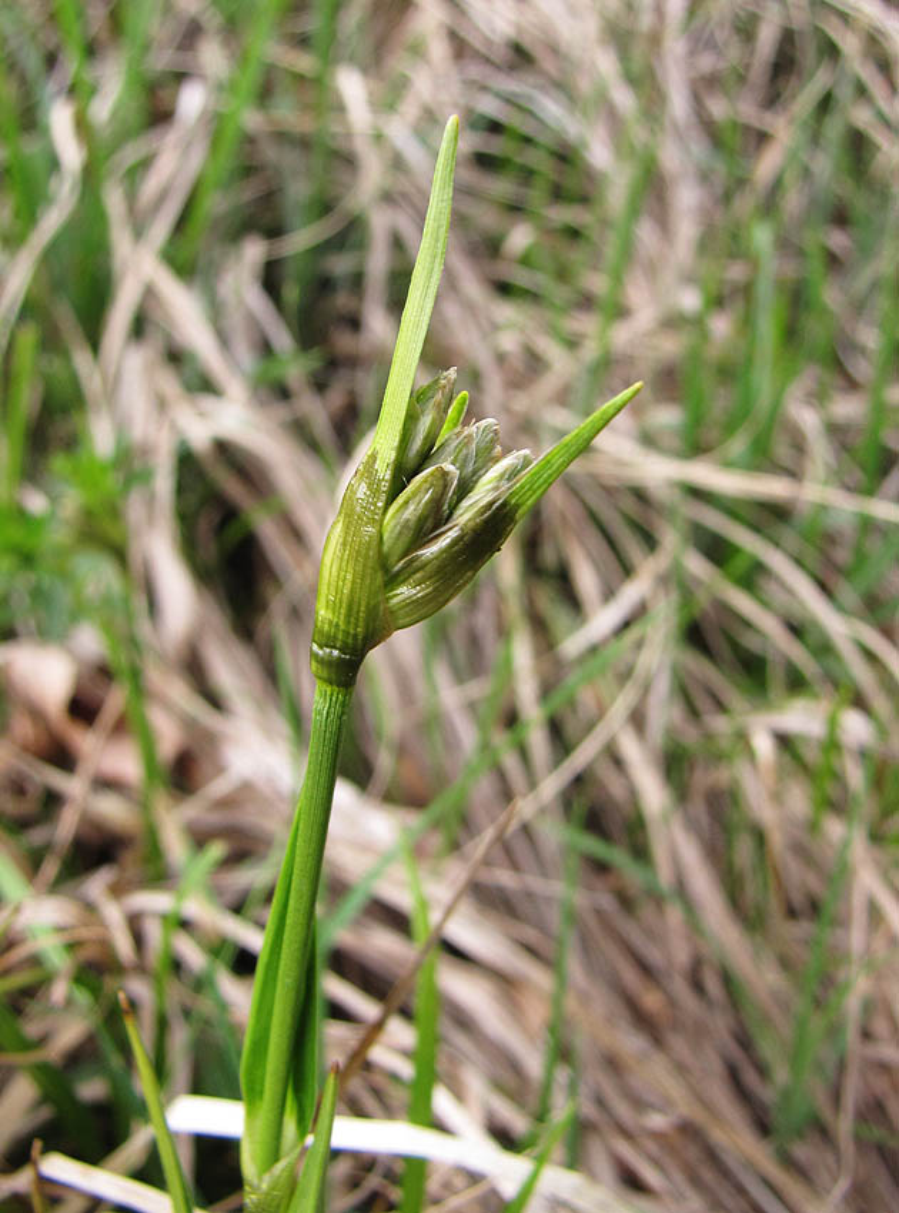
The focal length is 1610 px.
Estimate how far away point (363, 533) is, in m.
0.104
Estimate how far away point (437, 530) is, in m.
0.105
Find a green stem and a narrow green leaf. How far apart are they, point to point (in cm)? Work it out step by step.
Green stem: at (288, 939), depth ≈ 11.2 cm
Narrow green leaf: at (418, 306), depth ≈ 10.0 cm
Offset in the image plane ≈ 4.3 cm
Depth offset = 11.2 - 10.0 = 1.2 cm
Straight-line distance = sqrt(offset in the image plane^2 + depth offset^2) = sqrt(4.3^2 + 1.2^2) = 4.5 cm
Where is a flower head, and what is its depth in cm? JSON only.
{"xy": [427, 523], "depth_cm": 10.4}
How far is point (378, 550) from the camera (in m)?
0.105
